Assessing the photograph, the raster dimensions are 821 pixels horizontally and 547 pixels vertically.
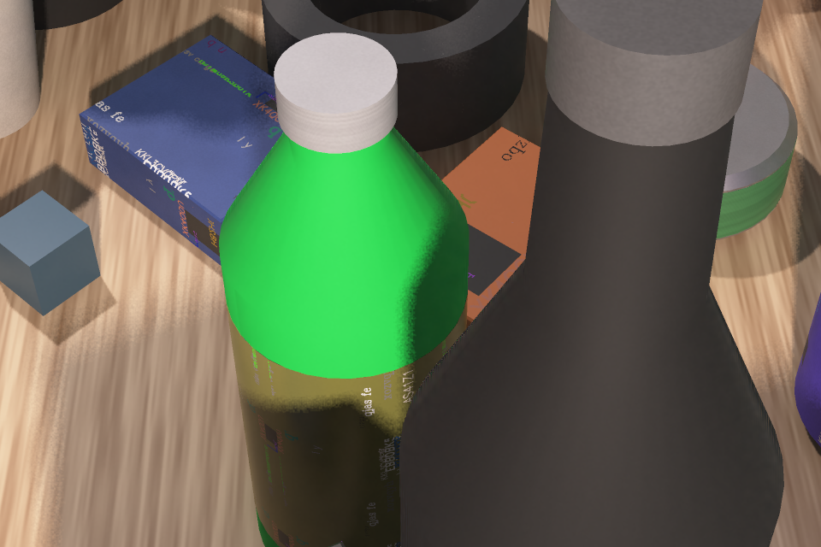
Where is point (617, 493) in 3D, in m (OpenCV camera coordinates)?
(0.036, 0.038, 0.268)

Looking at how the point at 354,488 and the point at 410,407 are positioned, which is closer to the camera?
the point at 410,407

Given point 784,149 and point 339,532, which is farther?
point 784,149

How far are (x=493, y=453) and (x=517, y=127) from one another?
380mm

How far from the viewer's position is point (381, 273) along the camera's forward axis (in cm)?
39.1

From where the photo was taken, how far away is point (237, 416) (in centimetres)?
54.2

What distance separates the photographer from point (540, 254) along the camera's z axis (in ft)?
0.828

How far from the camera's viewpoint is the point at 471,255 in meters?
0.556

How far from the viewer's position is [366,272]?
1.278ft

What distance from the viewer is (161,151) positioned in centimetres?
59.2

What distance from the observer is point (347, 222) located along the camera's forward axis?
0.384m

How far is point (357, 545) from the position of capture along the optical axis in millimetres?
470

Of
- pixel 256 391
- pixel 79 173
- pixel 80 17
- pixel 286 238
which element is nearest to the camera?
pixel 286 238

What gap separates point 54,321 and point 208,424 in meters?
0.078

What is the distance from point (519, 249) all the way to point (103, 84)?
21.4cm

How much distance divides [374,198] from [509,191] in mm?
199

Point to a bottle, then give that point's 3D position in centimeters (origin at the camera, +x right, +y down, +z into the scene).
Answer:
(338, 297), at (-1.8, 0.6, 39.1)

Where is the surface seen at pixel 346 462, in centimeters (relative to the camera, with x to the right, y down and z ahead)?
(-1.8, 5.4, 43.7)
